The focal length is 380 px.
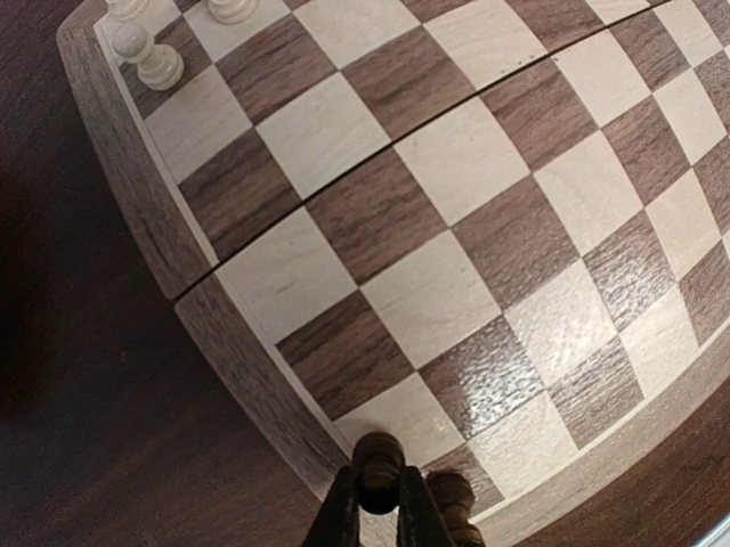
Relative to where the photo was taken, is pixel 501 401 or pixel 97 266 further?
pixel 97 266

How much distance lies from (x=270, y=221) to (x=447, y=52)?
7.4 centimetres

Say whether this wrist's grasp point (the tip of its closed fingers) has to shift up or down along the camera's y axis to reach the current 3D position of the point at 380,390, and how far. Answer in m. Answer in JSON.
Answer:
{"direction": "up", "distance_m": 0.021}

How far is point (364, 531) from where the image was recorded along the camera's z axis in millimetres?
117

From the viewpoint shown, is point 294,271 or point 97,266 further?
point 97,266

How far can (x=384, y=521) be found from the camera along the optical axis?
11.6 cm

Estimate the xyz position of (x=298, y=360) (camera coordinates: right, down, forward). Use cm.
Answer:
(-2.3, 2.3, 11.1)

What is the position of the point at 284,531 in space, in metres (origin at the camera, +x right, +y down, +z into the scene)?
(-0.041, 0.111, 0.145)

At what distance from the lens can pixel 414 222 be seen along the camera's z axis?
107 mm

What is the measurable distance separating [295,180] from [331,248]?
2.3 centimetres

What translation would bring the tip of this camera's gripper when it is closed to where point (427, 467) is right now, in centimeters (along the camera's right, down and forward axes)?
(1.6, 0.6, 2.1)

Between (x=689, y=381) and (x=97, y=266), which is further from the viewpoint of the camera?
(x=97, y=266)

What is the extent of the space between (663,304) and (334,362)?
0.368ft

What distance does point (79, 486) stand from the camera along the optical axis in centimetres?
15.0

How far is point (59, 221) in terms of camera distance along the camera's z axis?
136 millimetres

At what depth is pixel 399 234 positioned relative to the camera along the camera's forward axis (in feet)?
0.351

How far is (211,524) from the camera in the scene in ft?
0.482

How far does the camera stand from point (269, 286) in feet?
0.359

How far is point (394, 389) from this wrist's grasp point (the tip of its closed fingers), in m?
0.029

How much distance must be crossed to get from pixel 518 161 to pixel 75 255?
0.182 m

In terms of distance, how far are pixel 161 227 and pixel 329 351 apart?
6.7cm

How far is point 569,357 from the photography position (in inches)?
4.30

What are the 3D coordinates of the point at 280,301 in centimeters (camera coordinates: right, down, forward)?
(-2.8, 0.5, 11.0)

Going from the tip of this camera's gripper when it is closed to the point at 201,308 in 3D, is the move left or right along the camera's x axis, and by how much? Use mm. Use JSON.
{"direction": "left", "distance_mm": 55}

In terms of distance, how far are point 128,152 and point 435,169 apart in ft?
0.335
